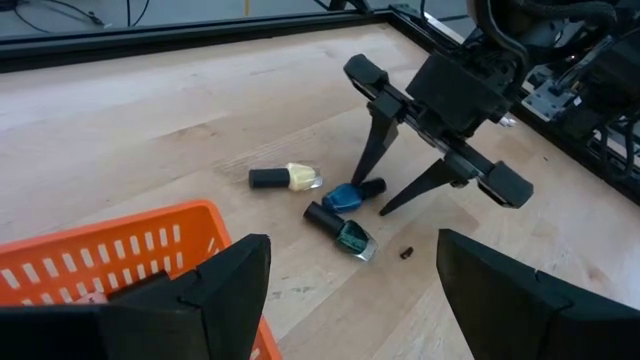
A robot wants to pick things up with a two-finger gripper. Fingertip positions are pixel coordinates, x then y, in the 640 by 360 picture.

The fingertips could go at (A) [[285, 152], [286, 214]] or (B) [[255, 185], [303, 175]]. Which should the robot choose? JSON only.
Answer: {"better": "A", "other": "too_narrow"}

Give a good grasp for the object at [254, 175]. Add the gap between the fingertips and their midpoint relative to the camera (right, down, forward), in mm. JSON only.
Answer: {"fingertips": [[282, 161], [287, 202]], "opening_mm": 45, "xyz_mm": [-32, -2, 278]}

